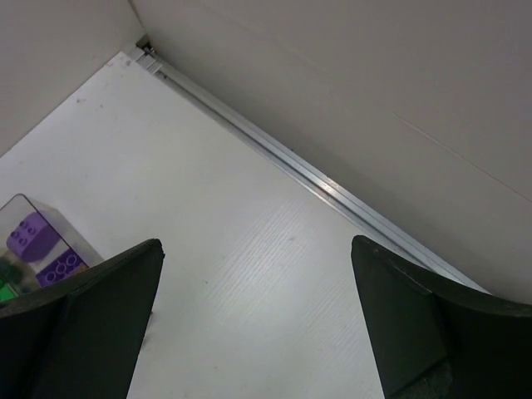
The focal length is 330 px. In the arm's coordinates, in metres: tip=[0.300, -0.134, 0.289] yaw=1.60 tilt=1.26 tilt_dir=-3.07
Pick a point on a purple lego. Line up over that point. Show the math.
Purple lego: at (34, 237)
Spot straight below the gripper: (292, 299)
Error right in the picture ≈ -0.323 m
Error up in the picture ≈ 0.077 m
Picture right, in the arm's axes = (cos(yaw), sin(yaw)) = (cos(1.60), sin(1.60)) = (-0.029, 1.000)
Picture up, in the arm's axes = (-sin(yaw), cos(yaw)) = (-1.000, -0.029)
Move = error right × picture right + error up × picture up = -0.323 × (-0.029, 1.000) + 0.077 × (-1.000, -0.029) = (-0.068, -0.325) m
Target = tip + move = (0.300, -0.134) + (-0.068, -0.325) = (0.232, -0.459) m
Length of the move = √((-0.068)² + (-0.325)²) = 0.332 m
Lined up already (within 0.02 m)? 0.332 ≥ 0.02, so no
